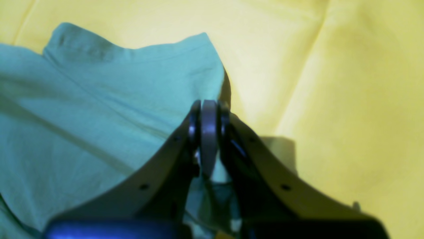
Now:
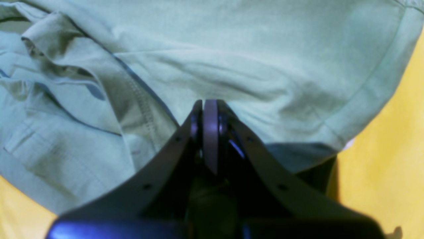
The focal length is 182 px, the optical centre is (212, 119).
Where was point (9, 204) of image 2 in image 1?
out of view
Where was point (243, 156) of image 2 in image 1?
on the gripper
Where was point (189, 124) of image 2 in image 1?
on the gripper
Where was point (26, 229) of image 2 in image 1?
out of view
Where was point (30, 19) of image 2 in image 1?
out of view
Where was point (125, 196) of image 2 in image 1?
on the gripper
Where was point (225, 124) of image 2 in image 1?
on the gripper
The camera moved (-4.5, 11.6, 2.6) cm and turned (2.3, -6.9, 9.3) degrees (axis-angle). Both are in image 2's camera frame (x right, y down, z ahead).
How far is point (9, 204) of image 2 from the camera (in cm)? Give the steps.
Match in image 1: out of view, so can't triangulate
Depth by eye ≈ 14.6 cm
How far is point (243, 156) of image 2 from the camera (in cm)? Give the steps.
Match in image 1: it moves with the camera, so can't triangulate
Depth by eye ≈ 7.8 cm
